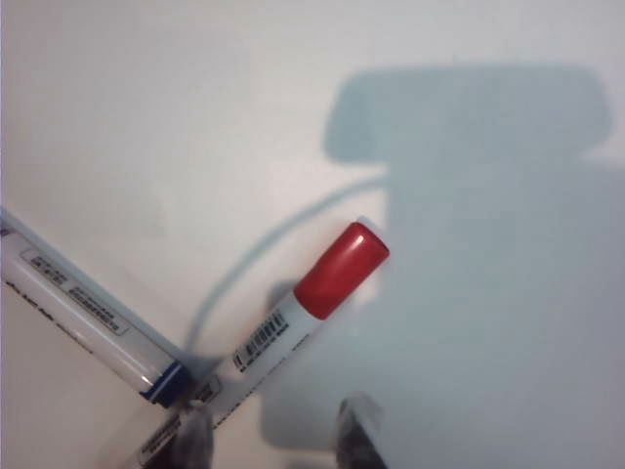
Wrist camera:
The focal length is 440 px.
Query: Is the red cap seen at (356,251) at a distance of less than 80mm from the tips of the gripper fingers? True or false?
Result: true
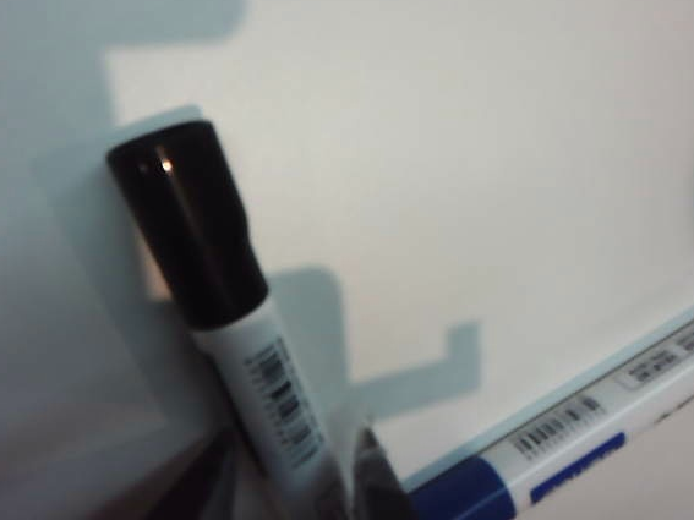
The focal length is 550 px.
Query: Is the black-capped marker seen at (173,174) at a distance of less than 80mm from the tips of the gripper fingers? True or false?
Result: true
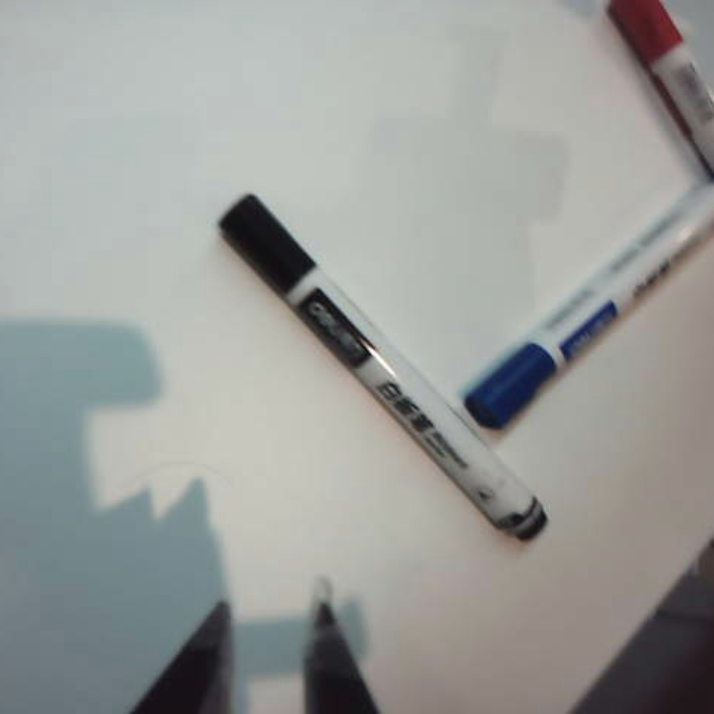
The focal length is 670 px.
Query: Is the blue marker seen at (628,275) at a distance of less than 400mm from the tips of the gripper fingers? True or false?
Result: true
